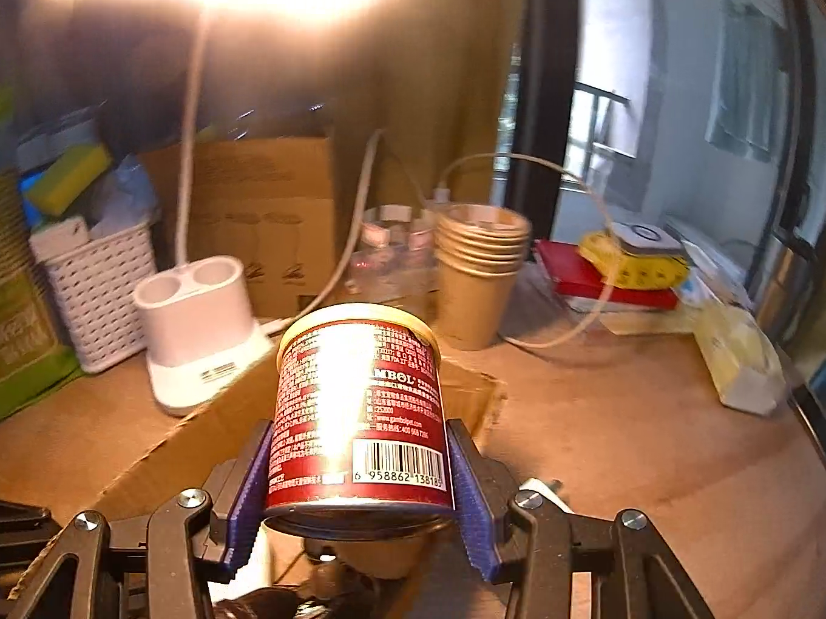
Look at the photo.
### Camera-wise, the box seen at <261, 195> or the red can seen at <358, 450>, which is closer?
The red can.

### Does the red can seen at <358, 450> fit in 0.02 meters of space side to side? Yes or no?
No.

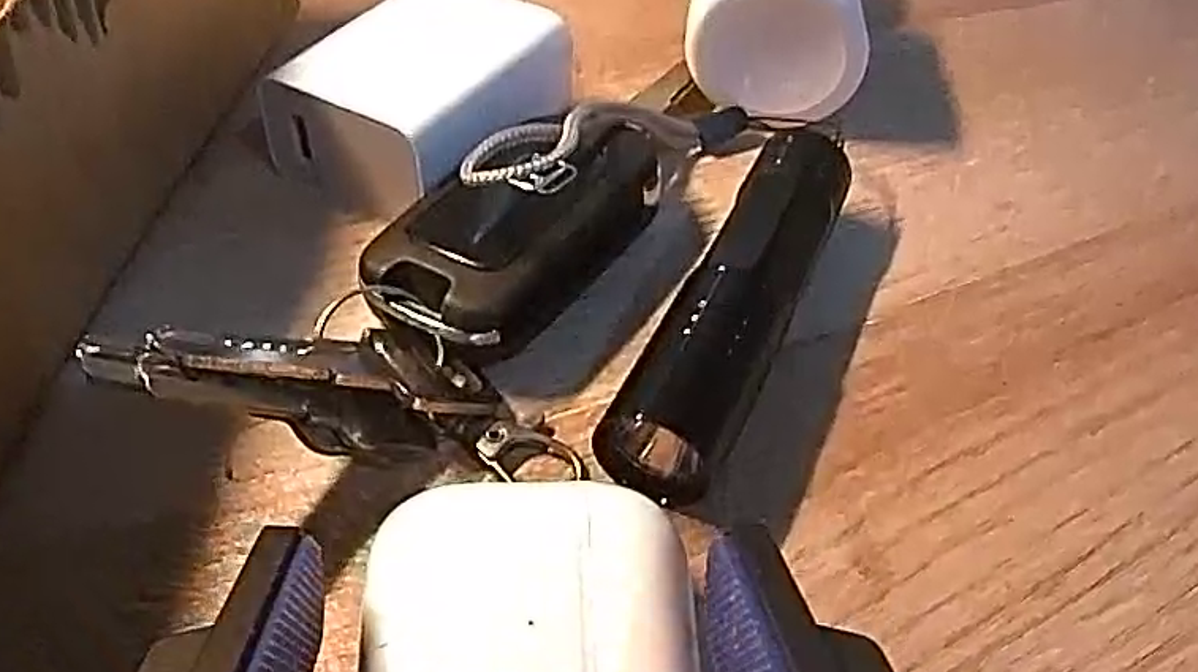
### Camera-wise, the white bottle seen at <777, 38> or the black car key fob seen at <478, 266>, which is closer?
The black car key fob.

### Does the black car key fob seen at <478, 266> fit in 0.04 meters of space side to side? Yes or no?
Yes.

